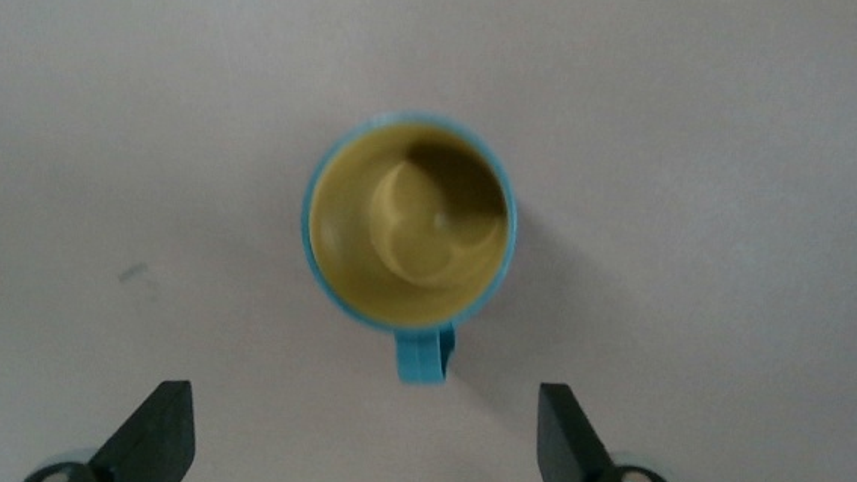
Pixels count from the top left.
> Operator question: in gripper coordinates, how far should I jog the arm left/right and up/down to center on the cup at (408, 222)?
right: 14 millimeters, then up: 34 millimeters
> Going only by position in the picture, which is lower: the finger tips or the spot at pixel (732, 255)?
the finger tips
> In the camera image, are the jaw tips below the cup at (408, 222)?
yes
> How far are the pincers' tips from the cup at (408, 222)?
approximately 160 millimeters
